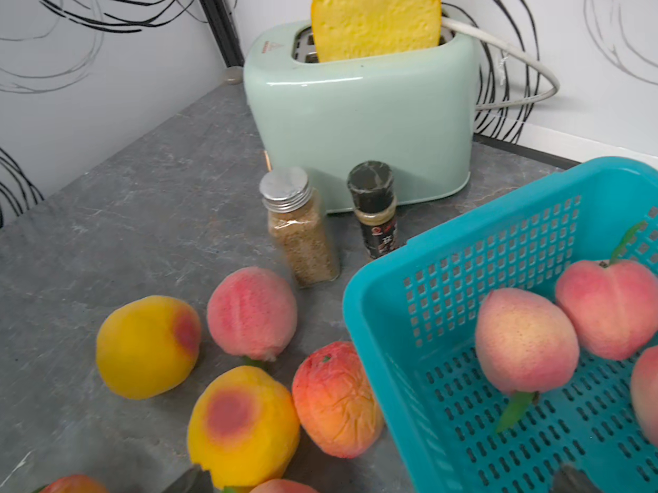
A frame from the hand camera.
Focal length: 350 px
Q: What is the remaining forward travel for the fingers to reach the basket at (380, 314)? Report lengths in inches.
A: 5.7
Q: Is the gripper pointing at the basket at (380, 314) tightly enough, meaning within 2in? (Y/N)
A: N
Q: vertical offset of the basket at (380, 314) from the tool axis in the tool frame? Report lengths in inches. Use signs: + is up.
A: -2.7
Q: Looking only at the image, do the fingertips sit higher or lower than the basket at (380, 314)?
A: lower
